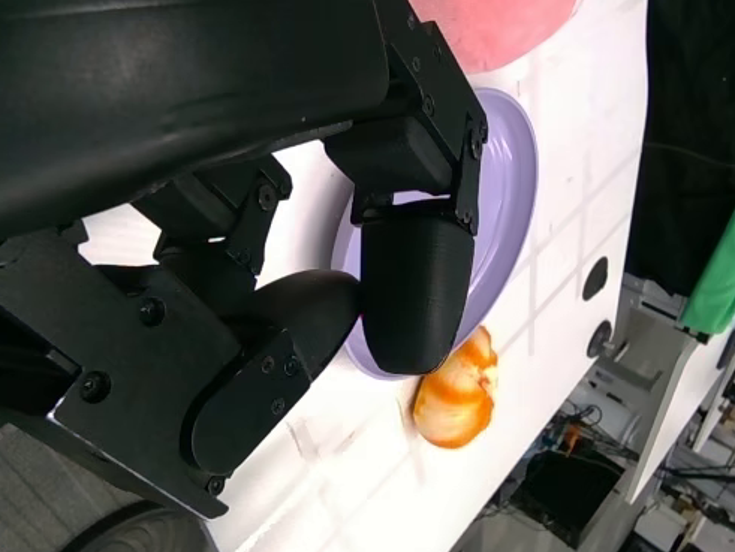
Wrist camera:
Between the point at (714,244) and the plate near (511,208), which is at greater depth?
Farther: the point at (714,244)

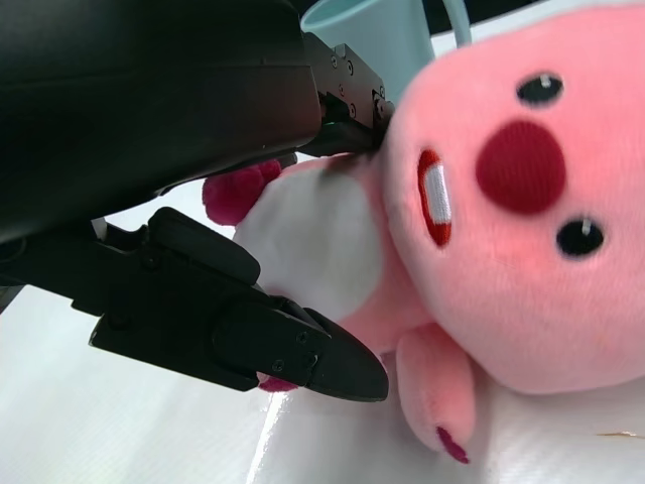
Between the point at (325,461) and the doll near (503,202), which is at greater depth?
Farther: the point at (325,461)

